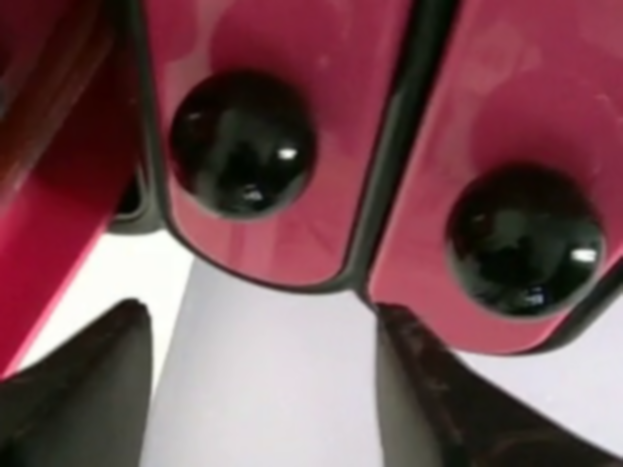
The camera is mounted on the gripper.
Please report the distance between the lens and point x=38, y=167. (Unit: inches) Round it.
10 inches
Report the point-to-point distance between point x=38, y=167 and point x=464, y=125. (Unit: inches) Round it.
6 inches
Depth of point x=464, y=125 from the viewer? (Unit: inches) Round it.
6 inches
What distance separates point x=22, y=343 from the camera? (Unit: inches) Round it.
9 inches
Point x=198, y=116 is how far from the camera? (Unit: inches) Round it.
6 inches
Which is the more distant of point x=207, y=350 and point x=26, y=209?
point x=207, y=350
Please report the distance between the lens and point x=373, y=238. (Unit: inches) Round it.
8 inches
